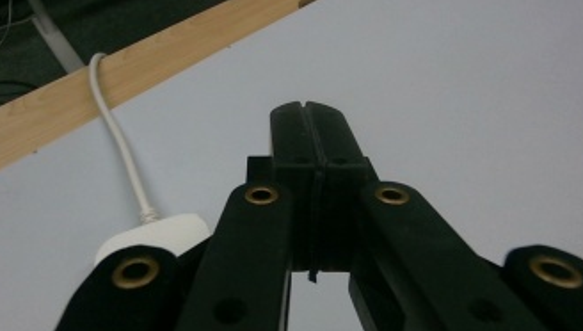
is there a wooden strip here Answer: Yes.
